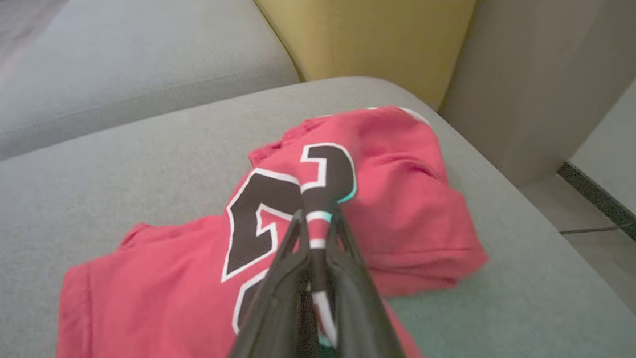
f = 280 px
farther-by the spot at (596, 10) vs the garment @ (149, 285) = 22 cm
the spot at (8, 293) depth (from camera) = 19 cm
the floor @ (623, 251) vs the spot at (506, 349) depth delta = 41 cm
depth at the spot at (89, 348) = 15 cm
the spot at (507, 273) vs the spot at (145, 277) farther = the spot at (507, 273)
